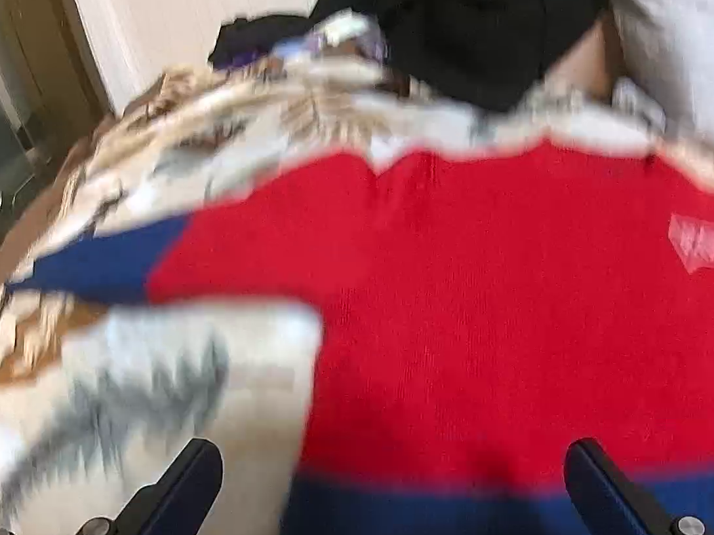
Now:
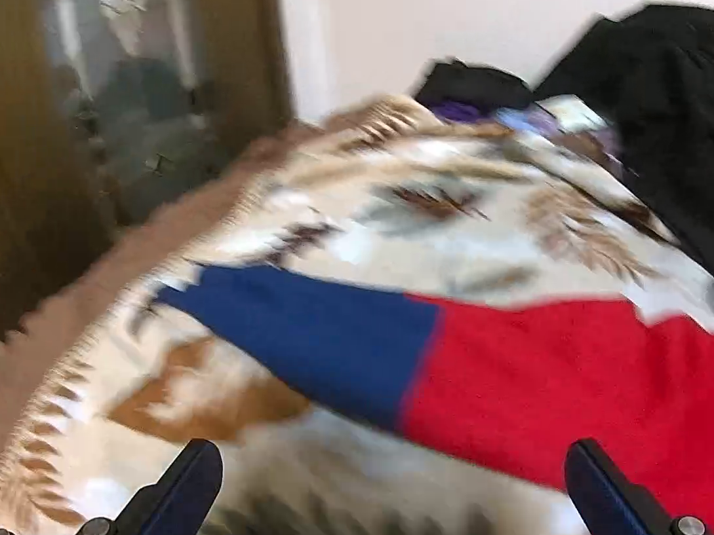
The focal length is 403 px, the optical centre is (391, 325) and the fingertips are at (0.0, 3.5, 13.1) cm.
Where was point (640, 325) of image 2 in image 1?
[368, 168]
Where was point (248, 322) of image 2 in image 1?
[66, 279]
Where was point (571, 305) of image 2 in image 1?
[295, 172]
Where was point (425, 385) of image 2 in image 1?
[177, 267]
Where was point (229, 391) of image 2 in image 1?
[52, 329]
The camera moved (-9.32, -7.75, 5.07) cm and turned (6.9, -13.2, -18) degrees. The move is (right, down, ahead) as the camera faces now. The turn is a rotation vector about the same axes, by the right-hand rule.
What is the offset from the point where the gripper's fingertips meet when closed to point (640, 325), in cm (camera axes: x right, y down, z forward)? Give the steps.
In image 1: (368, 168)
Lens distortion: too large to triangulate
Estimated depth ≈ 24.5 cm
Right of the camera ≈ 17.5 cm
Down from the camera ≈ 0.0 cm
Offset = (right, down, depth) - fingertips = (17.5, 0.0, 24.5) - (0.0, 3.5, 13.1) = (17.5, -3.5, 11.4) cm
Between the fingers? no
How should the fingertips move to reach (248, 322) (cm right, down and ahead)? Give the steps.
In image 1: (66, 279)
Lens distortion: too large to triangulate
Estimated depth ≈ 26.5 cm
Right of the camera ≈ -9.8 cm
Down from the camera ≈ -0.2 cm
Offset = (right, down, depth) - fingertips = (-9.8, -0.2, 26.5) - (0.0, 3.5, 13.1) = (-9.8, -3.7, 13.4) cm
Between the fingers? no
